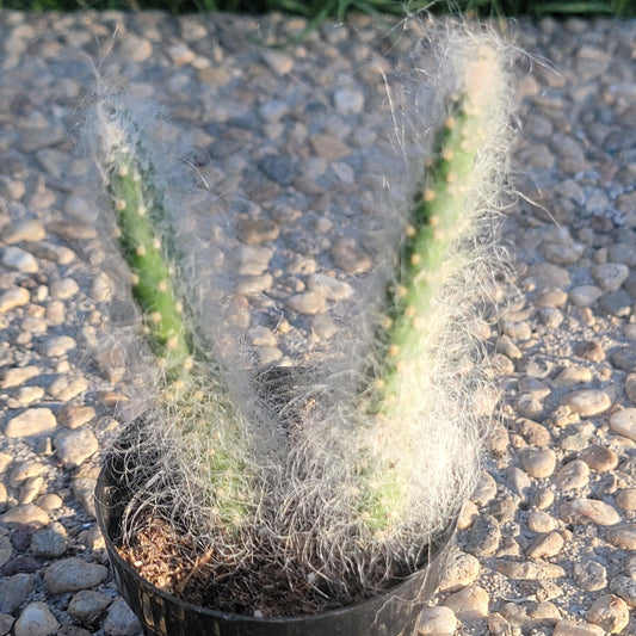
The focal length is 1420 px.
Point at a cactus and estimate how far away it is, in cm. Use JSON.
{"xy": [426, 284], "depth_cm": 28.8}
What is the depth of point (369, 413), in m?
0.307
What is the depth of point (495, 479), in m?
0.418
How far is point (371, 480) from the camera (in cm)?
31.5
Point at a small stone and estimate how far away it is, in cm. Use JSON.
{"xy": [529, 570], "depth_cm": 38.4}
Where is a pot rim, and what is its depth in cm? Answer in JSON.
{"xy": [263, 618], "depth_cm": 30.1}
